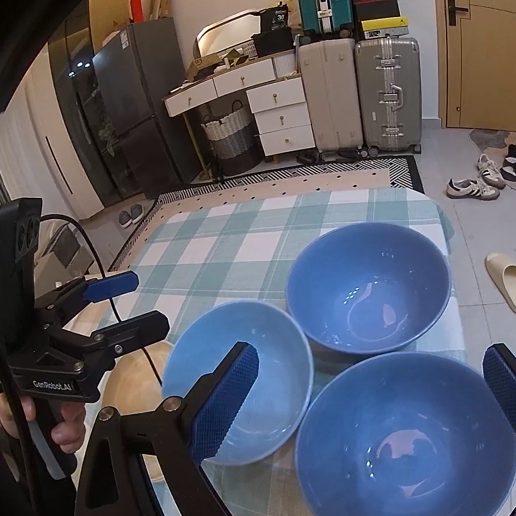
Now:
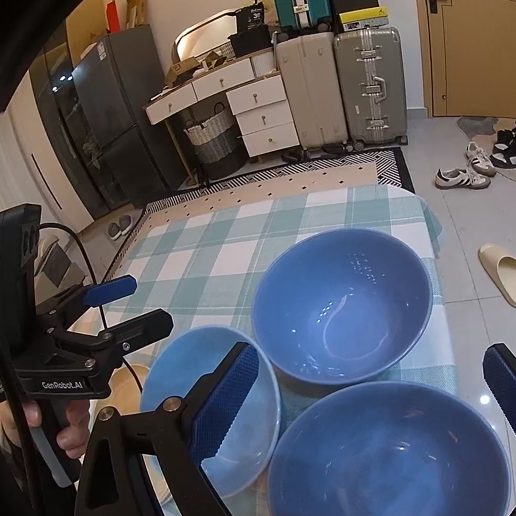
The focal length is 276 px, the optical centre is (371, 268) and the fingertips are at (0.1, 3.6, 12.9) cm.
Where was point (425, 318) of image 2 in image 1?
[443, 303]
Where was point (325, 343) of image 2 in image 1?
[349, 325]
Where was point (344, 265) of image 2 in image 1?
[371, 255]
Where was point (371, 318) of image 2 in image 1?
[392, 304]
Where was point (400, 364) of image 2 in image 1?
[417, 344]
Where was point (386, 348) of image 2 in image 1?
[405, 331]
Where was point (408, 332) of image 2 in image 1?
[426, 316]
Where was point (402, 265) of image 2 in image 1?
[423, 256]
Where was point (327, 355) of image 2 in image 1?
[351, 335]
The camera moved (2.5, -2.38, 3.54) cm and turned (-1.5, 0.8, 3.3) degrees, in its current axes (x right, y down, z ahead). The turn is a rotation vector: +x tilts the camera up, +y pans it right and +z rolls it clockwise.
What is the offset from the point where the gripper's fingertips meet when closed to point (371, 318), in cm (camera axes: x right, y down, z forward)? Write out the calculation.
Same point in image 1: (392, 304)
Lens distortion: small
Corrected for the turn = (392, 304) rotated by (1.5, -0.8, -3.3) degrees = (390, 295)
Shift in y = 295 - 318 = -23 px
Pixels from centre = 295 - 268 = 27 px
Depth = (focal length × move down - pixels from centre × move ahead) / shift = (276 × (-2.38) - 27 × 3.54) / (-23) = (-656.88 - 95.58) / (-23) = -752.46 / (-23) = 32.7 cm
Right of the camera = (x - centre x) × depth / focal length = (371 - 371) × 32.7 / 276 = 0.0 cm
Down from the camera = (y - centre y) × depth / focal length = (318 - 268) × 32.7 / 276 = 5.9 cm
From the fingertips = (right, down, depth) - fingertips = (0.0, 5.9, 32.7) - (0.1, 3.6, 12.9) = (-0.1, 2.3, 19.8) cm
Between the fingers? no
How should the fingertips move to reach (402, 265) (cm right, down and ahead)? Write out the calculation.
Same point in image 1: (423, 256)
Lens distortion: small
Corrected for the turn = (423, 256) rotated by (1.5, -0.8, -3.3) degrees = (418, 246)
Shift in y = 246 - 265 = -19 px
Pixels from centre = 246 - 268 = -22 px
Depth = (focal length × move down - pixels from centre × move ahead) / shift = (276 × (-2.38) - (-22) × 3.54) / (-19) = (-656.88 - (-77.88)) / (-19) = -579 / (-19) = 30.5 cm
Right of the camera = (x - centre x) × depth / focal length = (402 - 371) × 30.5 / 276 = 3.4 cm
Down from the camera = (y - centre y) × depth / focal length = (265 - 268) × 30.5 / 276 = -0.3 cm
From the fingertips = (right, down, depth) - fingertips = (3.4, -0.3, 30.5) - (0.1, 3.6, 12.9) = (3.3, -3.9, 17.6) cm
Between the fingers? no
